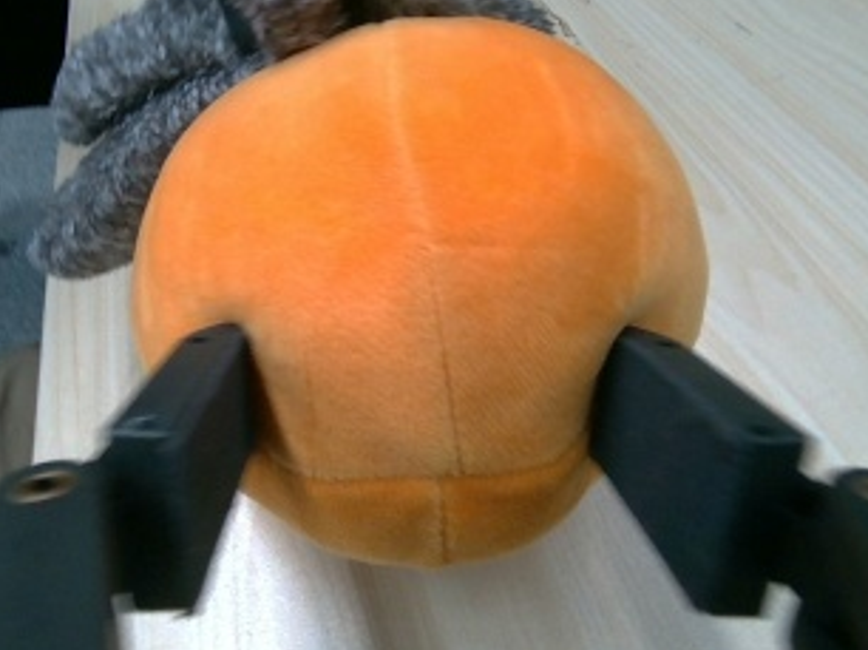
Query: Find the depth of the ball.
Result: Around 7.9 centimeters.
Query: Looking at the picture, what's the actual width of the ball?
Result: Around 7.4 centimeters.
